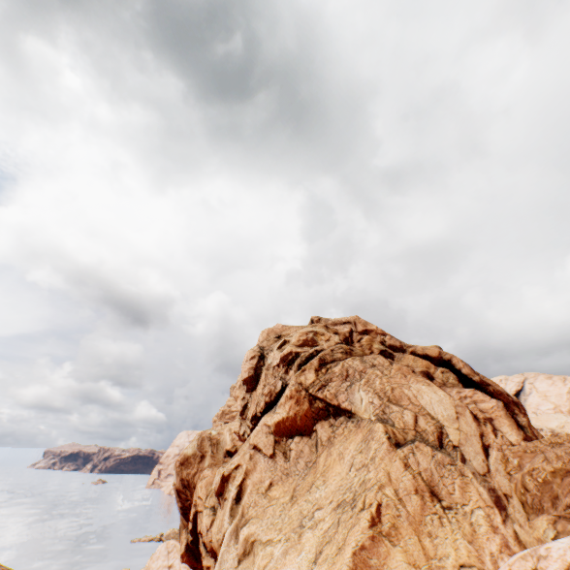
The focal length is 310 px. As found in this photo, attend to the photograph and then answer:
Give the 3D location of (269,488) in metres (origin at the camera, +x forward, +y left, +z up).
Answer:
(20.90, 1.07, -14.24)

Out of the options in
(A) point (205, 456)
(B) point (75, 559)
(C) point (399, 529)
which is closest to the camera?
(C) point (399, 529)

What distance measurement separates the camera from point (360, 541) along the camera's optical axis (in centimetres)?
1572

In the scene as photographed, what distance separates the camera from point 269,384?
2683cm

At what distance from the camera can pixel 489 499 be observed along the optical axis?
61.6 ft

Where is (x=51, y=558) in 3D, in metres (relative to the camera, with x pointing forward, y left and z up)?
(63.95, 50.57, -60.24)

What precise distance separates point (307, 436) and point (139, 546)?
272 feet

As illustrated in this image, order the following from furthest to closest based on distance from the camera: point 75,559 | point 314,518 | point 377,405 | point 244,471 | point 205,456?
point 75,559 > point 205,456 > point 377,405 > point 244,471 > point 314,518

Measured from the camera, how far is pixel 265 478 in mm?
21473

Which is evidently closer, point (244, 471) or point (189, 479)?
point (244, 471)

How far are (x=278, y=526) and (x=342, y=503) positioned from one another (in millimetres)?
4094

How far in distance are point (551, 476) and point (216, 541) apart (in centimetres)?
2152

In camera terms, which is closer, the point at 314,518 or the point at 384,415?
the point at 314,518

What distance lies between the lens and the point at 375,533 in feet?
53.0

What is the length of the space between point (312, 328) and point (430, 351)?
13.0 metres

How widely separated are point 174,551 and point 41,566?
41.4 meters

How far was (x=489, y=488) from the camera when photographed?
1961 cm

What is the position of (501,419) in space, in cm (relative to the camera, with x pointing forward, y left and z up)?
(2620, -1803, -1158)

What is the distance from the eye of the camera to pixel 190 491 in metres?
36.2

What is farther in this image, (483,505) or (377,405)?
(377,405)

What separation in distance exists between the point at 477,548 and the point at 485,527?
140 centimetres

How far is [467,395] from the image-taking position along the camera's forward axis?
28.1m

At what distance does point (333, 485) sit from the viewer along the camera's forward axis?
19350 mm
